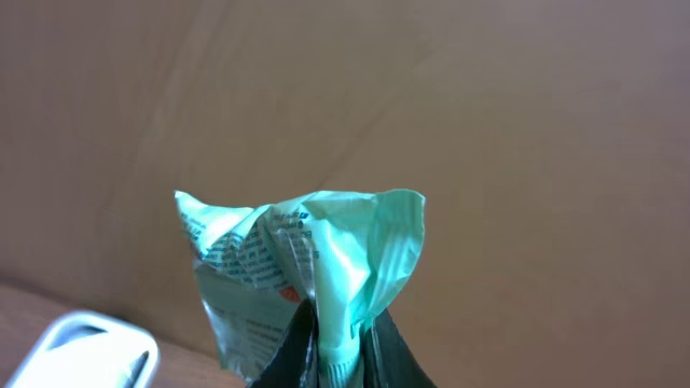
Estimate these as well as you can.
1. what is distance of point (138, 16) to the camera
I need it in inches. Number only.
9.6
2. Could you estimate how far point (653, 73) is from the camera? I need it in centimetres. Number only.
24.5
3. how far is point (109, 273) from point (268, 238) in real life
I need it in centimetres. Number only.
37.4
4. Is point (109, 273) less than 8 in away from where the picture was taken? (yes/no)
no
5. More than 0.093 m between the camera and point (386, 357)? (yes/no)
no
